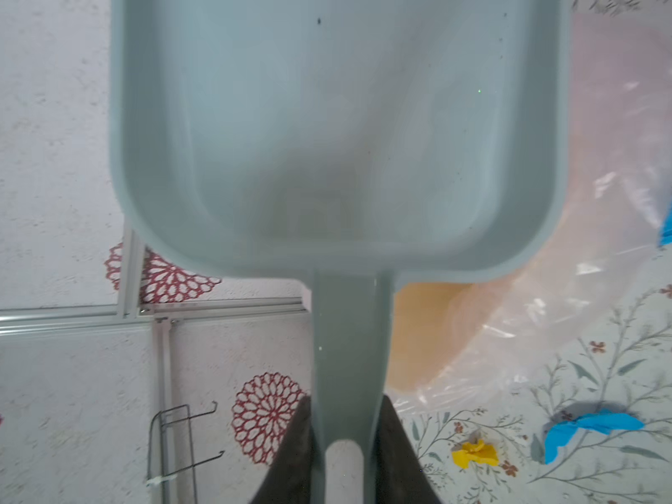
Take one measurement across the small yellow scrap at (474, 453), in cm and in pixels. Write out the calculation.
Physical span ≈ 6.7 cm
Edges: (453, 456), (496, 451)
Span in pixels = sqrt((496 - 453)^2 + (456 - 451)^2) = 43 px
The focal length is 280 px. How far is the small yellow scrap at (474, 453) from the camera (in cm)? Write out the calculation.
Distance from the camera = focal length * physical span / span in pixels = 280 * 6.7 / 43 = 43.6 cm
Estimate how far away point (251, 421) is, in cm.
56.1
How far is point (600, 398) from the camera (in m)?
0.315
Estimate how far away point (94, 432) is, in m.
0.435
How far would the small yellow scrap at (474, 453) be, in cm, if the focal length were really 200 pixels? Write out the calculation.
Distance from the camera = focal length * physical span / span in pixels = 200 * 6.7 / 43 = 31.2 cm
